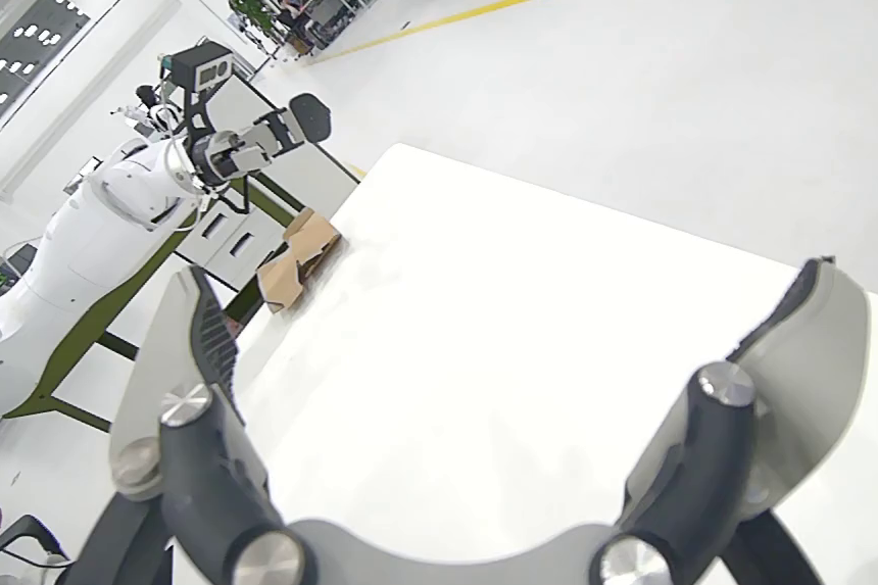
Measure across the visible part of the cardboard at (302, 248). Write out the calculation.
Physical size ≈ 15.3 cm
Edge pixels: (266, 302), (324, 217)
Size in the image = √((324 − 266)² + (302 − 217)²) = 103 px
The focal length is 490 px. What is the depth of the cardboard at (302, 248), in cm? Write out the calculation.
Depth = focal length × physical size / size in the image = 490 × 15.3 / 103 = 72.8 cm
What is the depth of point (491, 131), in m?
2.021
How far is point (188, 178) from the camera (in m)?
0.527
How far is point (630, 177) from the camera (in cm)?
135.1
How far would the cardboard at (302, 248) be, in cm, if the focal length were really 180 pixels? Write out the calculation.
Depth = focal length × physical size / size in the image = 180 × 15.3 / 103 = 26.7 cm
